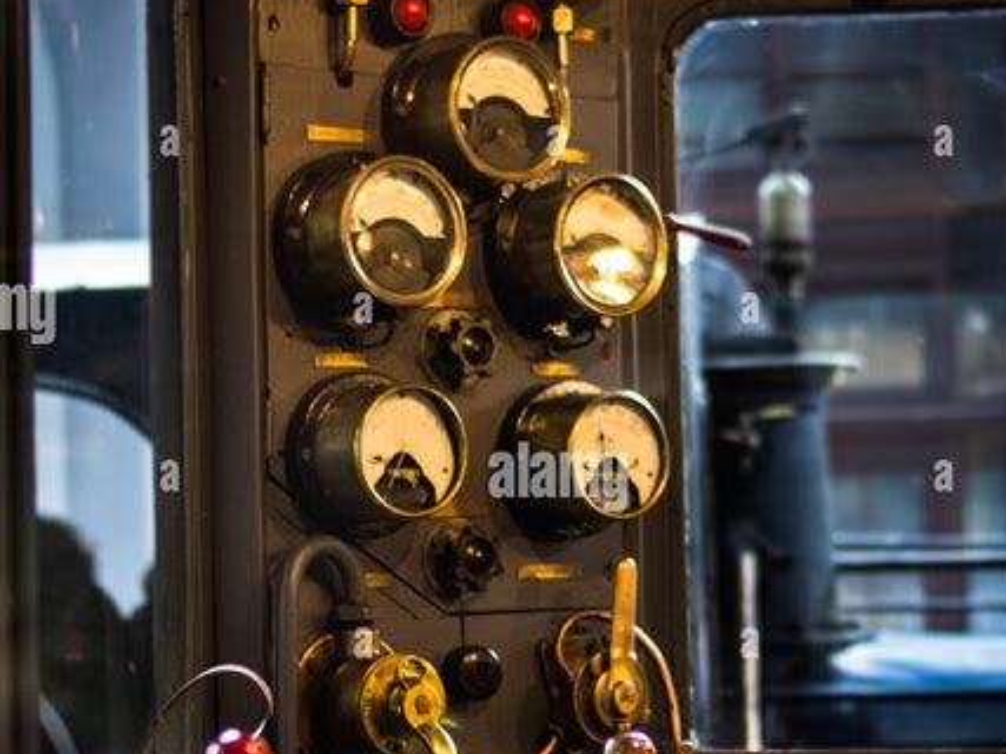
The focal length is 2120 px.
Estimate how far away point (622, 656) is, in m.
3.54
